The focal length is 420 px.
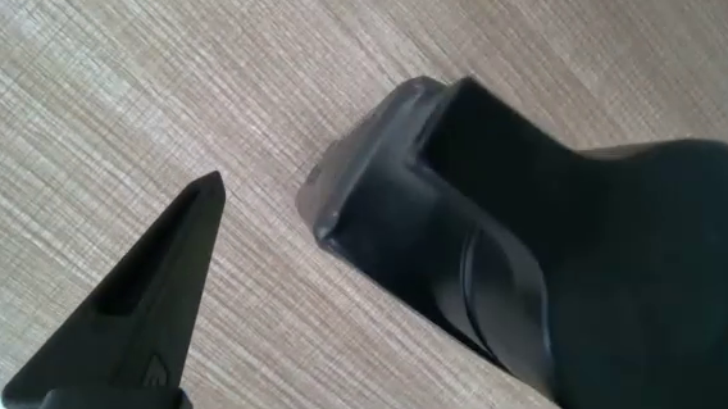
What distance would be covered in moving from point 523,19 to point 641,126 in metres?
0.075

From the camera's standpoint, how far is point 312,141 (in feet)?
0.555

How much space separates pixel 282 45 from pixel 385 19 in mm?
42

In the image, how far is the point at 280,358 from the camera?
189 mm

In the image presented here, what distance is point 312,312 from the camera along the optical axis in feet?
0.614

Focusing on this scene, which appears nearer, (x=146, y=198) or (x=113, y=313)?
(x=113, y=313)

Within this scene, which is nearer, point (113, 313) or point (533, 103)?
point (113, 313)

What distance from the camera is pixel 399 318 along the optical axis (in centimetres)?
19.4

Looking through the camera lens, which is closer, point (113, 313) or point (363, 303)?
point (113, 313)

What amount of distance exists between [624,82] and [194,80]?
18.4cm

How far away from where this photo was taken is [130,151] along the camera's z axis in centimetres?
16.0

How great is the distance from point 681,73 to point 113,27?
0.787ft

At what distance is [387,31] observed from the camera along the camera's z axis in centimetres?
16.7

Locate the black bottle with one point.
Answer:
(458, 232)

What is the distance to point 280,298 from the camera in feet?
0.600

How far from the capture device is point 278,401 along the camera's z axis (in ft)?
0.633

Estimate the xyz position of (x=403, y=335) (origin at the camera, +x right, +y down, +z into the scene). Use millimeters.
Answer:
(18, 61, 197)

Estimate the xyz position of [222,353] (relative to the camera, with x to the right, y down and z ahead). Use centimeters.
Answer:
(-6.3, 6.6, 18.4)
